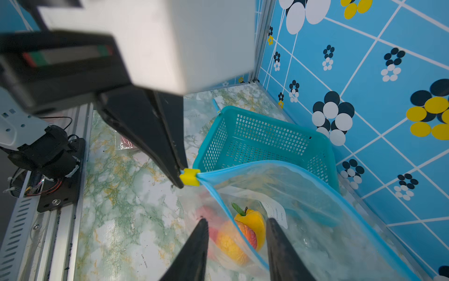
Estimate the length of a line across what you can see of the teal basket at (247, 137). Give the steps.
True size: about 35.1 cm
Opposite edges: (205, 137), (333, 156)
Size in the image = sqrt((333 - 205)^2 + (156 - 137)^2) = 129 px
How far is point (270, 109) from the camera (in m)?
0.72
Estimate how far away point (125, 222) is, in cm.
37.5
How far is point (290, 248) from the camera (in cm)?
7.3
